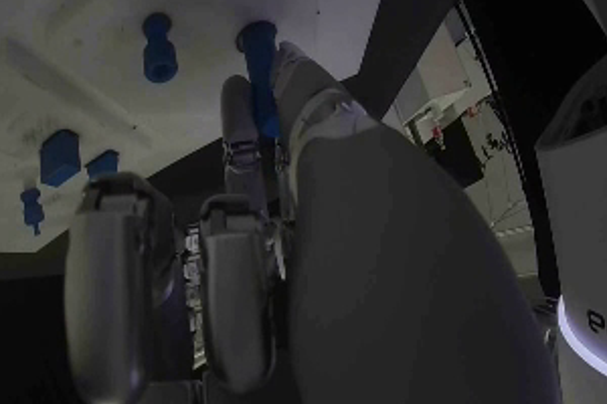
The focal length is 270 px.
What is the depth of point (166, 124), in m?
0.156
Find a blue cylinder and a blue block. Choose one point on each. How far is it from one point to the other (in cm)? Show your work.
Blue cylinder: pixel (160, 65), depth ≈ 8.8 cm
Blue block: pixel (106, 162), depth ≈ 13.3 cm
Difference in the image plane ≈ 8.3 cm
Depth difference = 13.3 - 8.8 = 4.5 cm
Distance = √(difference in the image plane² + depth difference²) = √(8.3² + 4.5²) = 9.4 cm
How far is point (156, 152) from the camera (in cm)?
17.8
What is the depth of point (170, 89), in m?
0.130
